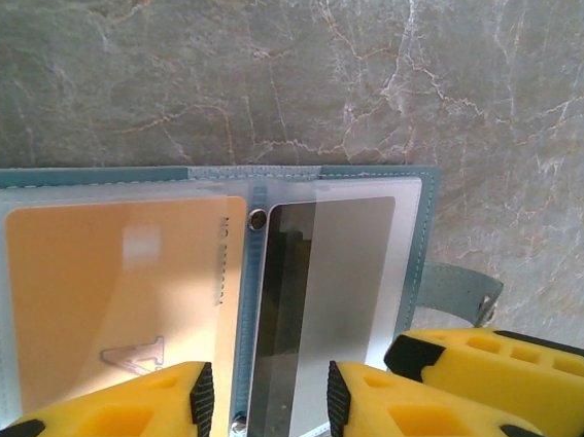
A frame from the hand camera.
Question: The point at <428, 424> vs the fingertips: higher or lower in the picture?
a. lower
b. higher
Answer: a

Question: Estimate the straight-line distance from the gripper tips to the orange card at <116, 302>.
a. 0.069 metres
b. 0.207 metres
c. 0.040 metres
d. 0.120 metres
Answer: c

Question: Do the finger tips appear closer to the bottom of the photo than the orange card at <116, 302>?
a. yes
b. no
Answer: a

